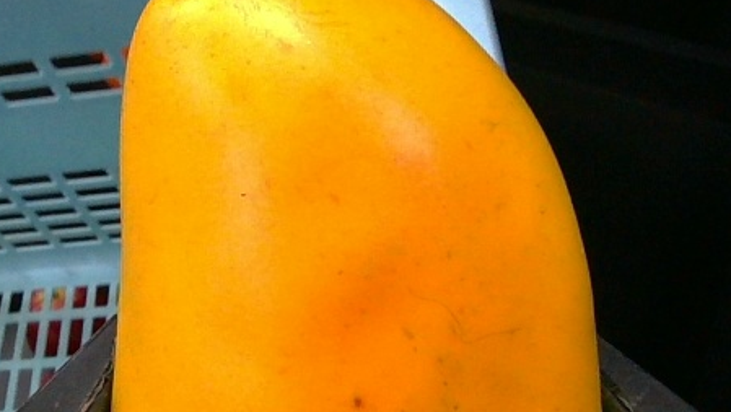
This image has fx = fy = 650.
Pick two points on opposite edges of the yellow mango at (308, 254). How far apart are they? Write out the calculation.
Actual span ≈ 5.4 cm
Edges: (122, 254), (583, 254)
Apparent span = 583 − 122 = 461 px
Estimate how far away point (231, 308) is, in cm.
6.6
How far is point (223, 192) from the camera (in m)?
0.068
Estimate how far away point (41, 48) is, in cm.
24.9
